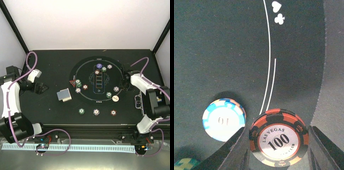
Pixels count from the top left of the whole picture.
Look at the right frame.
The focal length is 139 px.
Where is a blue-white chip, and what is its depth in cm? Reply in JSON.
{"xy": [223, 119], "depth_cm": 13.1}
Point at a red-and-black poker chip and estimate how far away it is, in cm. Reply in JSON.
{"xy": [278, 138], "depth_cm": 8.7}
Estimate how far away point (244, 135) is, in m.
0.081
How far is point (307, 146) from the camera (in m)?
0.064
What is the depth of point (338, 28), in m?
0.130
